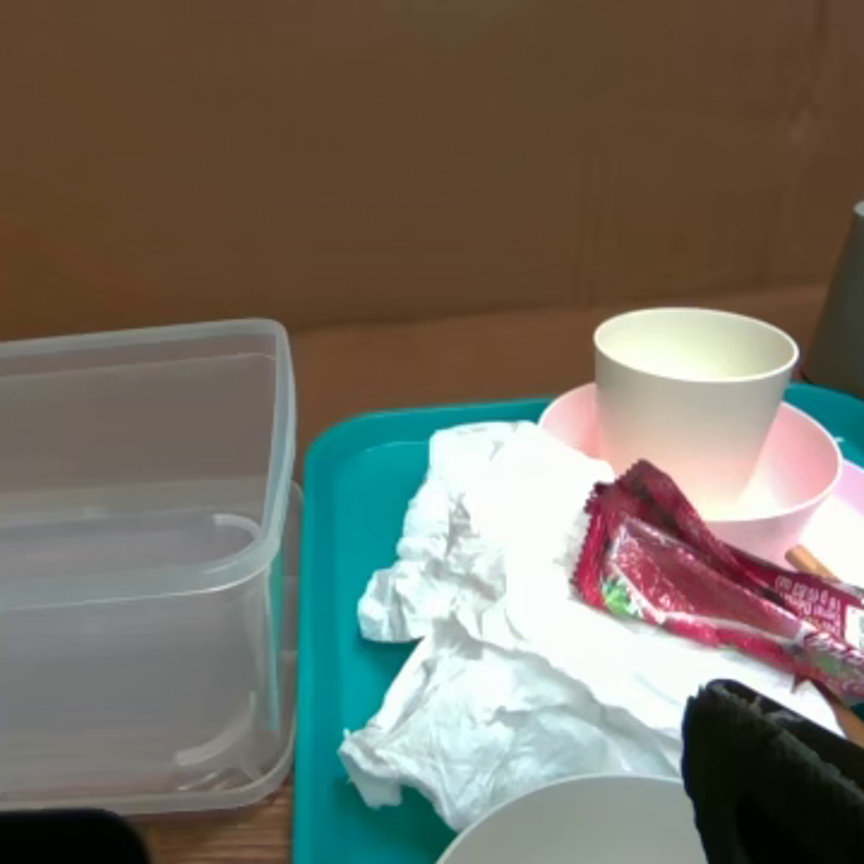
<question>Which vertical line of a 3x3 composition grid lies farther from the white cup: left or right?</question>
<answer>left</answer>
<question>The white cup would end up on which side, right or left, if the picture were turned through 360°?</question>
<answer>right</answer>
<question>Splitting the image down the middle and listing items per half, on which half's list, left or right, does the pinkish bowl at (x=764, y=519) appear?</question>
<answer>right</answer>
